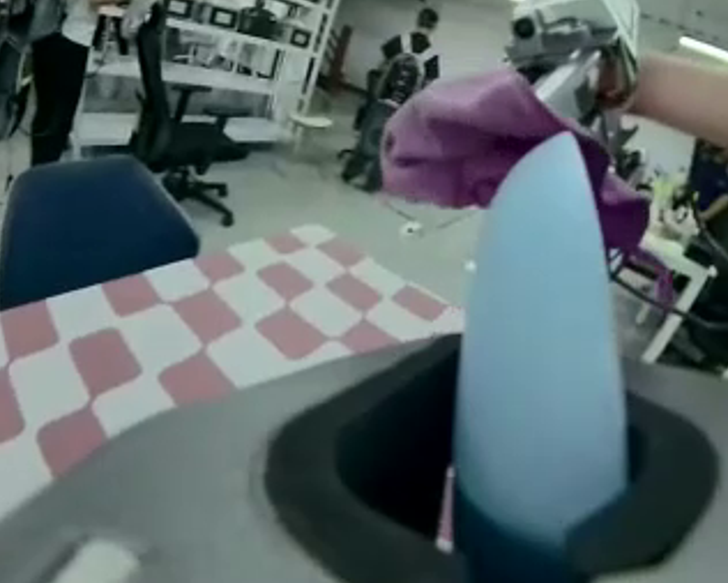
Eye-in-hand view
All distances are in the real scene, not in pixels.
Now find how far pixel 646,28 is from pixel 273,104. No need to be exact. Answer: 4.8 metres
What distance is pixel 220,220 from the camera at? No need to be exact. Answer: 2.2 metres
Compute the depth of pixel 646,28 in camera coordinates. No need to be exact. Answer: 2.6 metres
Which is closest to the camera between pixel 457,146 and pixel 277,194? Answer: pixel 457,146
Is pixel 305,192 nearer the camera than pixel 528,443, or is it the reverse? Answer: pixel 528,443
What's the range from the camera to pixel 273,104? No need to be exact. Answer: 3.4 metres
